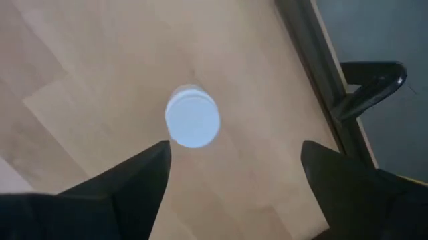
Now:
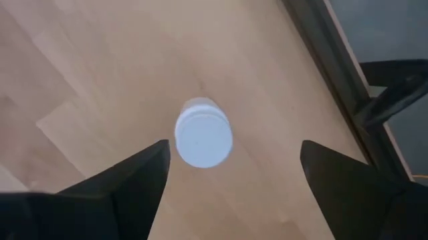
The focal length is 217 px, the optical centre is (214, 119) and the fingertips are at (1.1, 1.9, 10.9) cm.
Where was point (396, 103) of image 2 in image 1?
[369, 99]
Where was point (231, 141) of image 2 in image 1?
[218, 123]
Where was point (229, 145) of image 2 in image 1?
[216, 127]
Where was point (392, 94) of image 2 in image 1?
[366, 91]
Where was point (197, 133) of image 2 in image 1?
[187, 115]
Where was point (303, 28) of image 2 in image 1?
[293, 29]
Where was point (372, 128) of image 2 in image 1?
[347, 121]
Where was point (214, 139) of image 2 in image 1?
[202, 121]
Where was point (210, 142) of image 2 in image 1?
[198, 124]
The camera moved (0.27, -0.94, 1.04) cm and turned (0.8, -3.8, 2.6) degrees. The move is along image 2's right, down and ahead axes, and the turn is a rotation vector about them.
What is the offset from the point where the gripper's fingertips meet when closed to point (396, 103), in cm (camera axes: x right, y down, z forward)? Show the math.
Same point in image 1: (369, 99)
Lens distortion: small, but the shift is too small to rely on once the turn is undone
Depth ~ 20.0 cm
Right of the camera ~ 17.1 cm
Down from the camera ~ -1.5 cm
Offset = (right, down, depth) - fingertips = (17.1, -1.5, 20.0) - (1.1, 1.9, 10.9) = (16.0, -3.4, 9.1) cm
Between the fingers? no
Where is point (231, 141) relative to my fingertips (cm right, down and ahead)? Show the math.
Same point in image 1: (218, 123)
Lens distortion: small
Corrected for the turn = (218, 123) rotated by (-0.8, 3.8, -2.6) degrees = (233, 126)
Parallax in y = 126 - 141 = -15 px
Pixels from centre = 126 - 119 = 7 px
Depth = (focal length * move down - pixels from centre * move ahead) / parallax = (217 * (-0.94) - 7 * 1.04) / (-15) = (-203.98 - 7.28) / (-15) = -211.26 / (-15) = 14.1 cm
Right of the camera = (x - centre x) * depth / focal length = (231 - 214) * 14.1 / 217 = 1.1 cm
Down from the camera = (y - centre y) * depth / focal length = (141 - 119) * 14.1 / 217 = 1.4 cm
Offset = (right, down, depth) - fingertips = (1.1, 1.4, 14.1) - (1.1, 1.9, 10.9) = (0.0, -0.5, 3.2) cm
Between the fingers? no
